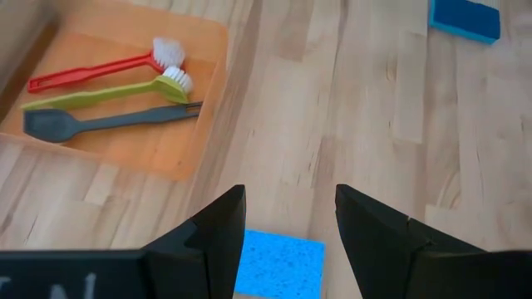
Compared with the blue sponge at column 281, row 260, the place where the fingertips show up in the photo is higher.
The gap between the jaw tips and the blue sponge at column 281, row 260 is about 19.6 cm.
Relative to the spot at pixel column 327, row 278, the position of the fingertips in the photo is higher.
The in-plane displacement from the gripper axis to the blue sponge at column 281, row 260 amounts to 0.3 cm right and 14.8 cm down.
